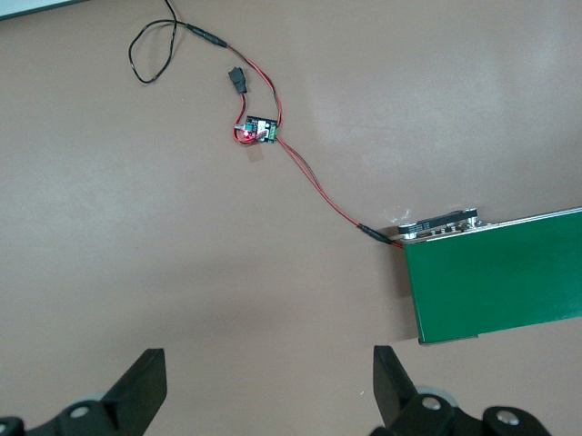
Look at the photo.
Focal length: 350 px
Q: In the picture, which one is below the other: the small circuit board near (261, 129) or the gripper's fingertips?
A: The gripper's fingertips
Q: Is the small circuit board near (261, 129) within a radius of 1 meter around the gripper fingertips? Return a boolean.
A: True
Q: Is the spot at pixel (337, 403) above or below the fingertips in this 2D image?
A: Below
